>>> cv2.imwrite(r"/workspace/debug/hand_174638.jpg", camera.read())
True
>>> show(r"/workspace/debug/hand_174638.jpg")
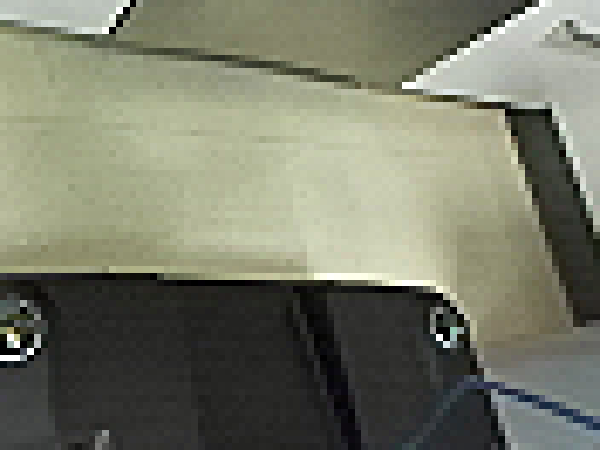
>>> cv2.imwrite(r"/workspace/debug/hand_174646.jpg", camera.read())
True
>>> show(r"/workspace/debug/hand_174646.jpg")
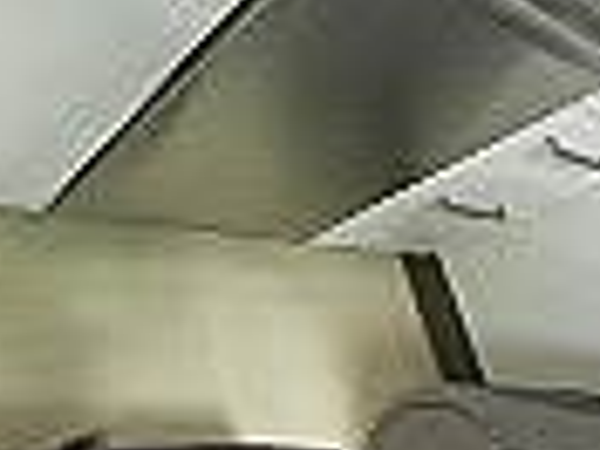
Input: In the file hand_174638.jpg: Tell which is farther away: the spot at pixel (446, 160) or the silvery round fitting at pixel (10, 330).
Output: the spot at pixel (446, 160)
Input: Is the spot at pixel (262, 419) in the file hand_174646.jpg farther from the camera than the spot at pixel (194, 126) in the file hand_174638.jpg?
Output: yep
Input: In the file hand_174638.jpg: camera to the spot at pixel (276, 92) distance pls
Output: 46.9 inches
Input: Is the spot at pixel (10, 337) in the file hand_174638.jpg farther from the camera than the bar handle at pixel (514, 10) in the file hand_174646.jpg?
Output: nope
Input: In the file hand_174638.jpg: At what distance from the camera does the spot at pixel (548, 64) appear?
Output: 52.3 inches
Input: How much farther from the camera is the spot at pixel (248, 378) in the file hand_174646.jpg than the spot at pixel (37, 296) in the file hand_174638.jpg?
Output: 28.9 inches
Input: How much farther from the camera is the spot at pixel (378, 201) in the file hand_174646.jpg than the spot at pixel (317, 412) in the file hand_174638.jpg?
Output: 22.5 inches
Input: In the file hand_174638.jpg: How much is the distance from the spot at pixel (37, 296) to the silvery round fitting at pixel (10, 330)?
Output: 1.5 inches
